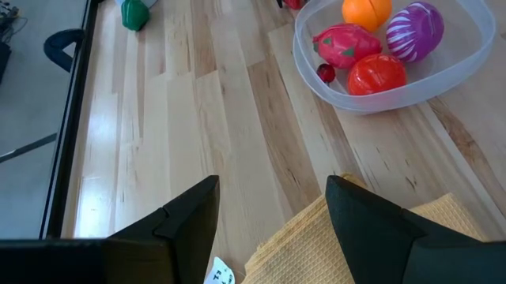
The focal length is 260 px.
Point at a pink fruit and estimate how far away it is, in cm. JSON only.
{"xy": [344, 42], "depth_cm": 27.5}
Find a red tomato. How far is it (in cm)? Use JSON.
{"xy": [377, 72], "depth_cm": 25.0}
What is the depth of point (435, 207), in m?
0.195
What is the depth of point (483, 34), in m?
0.274
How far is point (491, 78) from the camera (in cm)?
25.6
